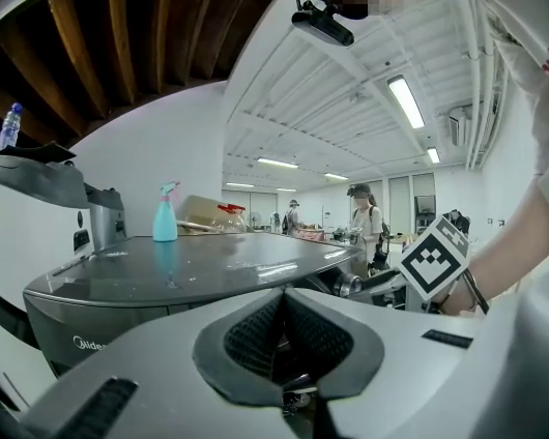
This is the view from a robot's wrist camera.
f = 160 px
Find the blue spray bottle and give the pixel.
(165, 213)
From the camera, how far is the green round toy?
I can't tell, because I don't see any green round toy.
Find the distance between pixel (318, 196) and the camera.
15.5ft.
